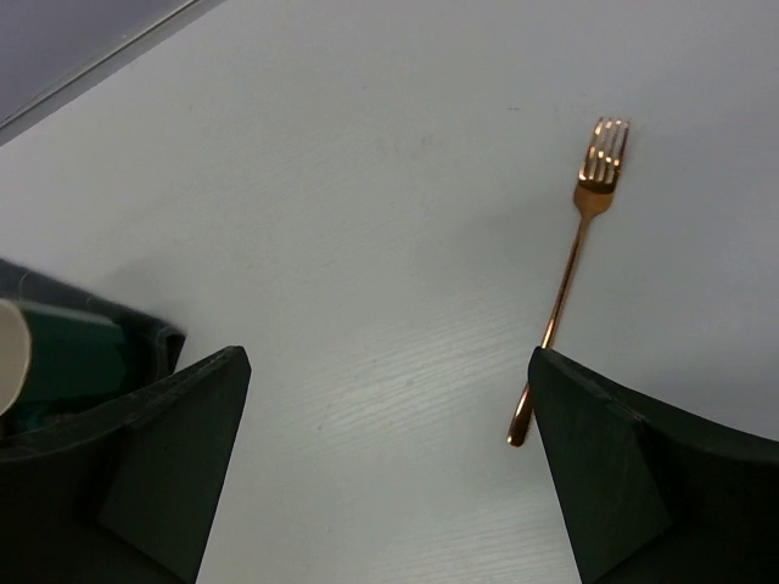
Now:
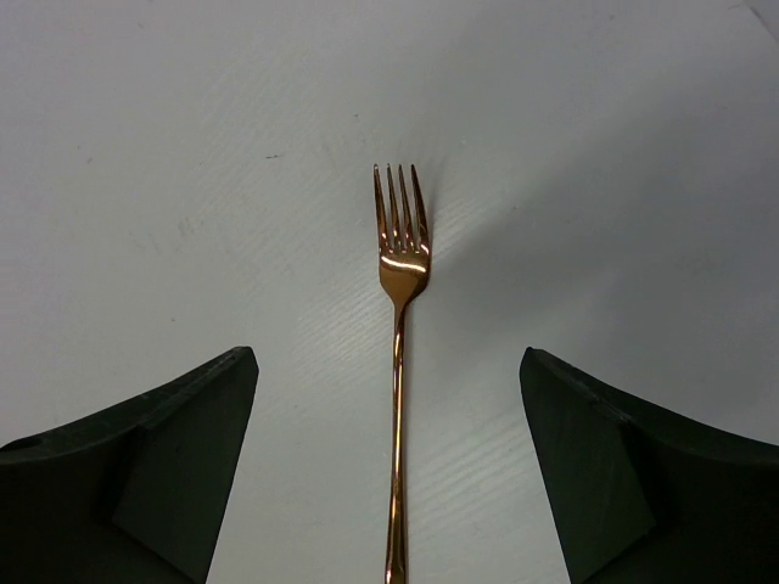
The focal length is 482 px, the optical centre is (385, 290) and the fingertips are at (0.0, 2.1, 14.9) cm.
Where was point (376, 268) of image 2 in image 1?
[573, 189]
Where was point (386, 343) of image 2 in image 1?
[567, 242]
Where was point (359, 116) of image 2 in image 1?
[587, 94]
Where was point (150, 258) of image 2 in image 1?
[388, 158]
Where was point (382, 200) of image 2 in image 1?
[595, 142]
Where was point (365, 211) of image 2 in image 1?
[575, 151]
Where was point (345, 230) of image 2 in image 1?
[555, 161]
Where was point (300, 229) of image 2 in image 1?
[519, 156]
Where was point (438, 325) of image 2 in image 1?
[612, 236]
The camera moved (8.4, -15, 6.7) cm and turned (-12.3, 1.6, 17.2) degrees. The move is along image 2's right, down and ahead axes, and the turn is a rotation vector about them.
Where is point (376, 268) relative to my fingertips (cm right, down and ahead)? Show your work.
Same point in image 1: (573, 189)
Lens distortion: small
With the camera's turn undone = (573, 189) rotated by (12.3, -1.6, -17.2) degrees = (516, 22)
Parallax in y = 22 − 268 = -246 px
Pixels from centre = 22 − 290 = -268 px
Depth = (focal length × move down − pixels from centre × move ahead) / parallax = (482 × (-15) − (-268) × 6.7) / (-246) = (-7230 − (-1795.6)) / (-246) = -5434.4 / (-246) = 22.1 cm
Right of the camera = (x − centre x) × depth / focal length = (376 − 385) × 22.1 / 482 = -0.4 cm
Down from the camera = (y − centre y) × depth / focal length = (268 − 290) × 22.1 / 482 = -1.0 cm
Offset = (right, down, depth) − fingertips = (-0.4, -1.0, 22.1) − (0.0, 2.1, 14.9) = (-0.4, -3.1, 7.2) cm
Would the fingertips close on that exact spot? no
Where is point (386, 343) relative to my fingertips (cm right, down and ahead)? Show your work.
Same point in image 1: (567, 242)
Lens distortion: small
With the camera's turn undone = (567, 242) rotated by (12.3, -1.6, -17.2) degrees = (523, 83)
Parallax in y = 83 − 343 = -260 px
Pixels from centre = 83 − 290 = -207 px
Depth = (focal length × move down − pixels from centre × move ahead) / parallax = (482 × (-15) − (-207) × 6.7) / (-260) = (-7230 − (-1386.9)) / (-260) = -5843.1 / (-260) = 22.5 cm
Right of the camera = (x − centre x) × depth / focal length = (386 − 385) × 22.5 / 482 = 0.0 cm
Down from the camera = (y − centre y) × depth / focal length = (343 − 290) × 22.5 / 482 = 2.5 cm
Offset = (right, down, depth) − fingertips = (0.0, 2.5, 22.5) − (0.0, 2.1, 14.9) = (0.0, 0.4, 7.6) cm
Would the fingertips close on that exact spot? no
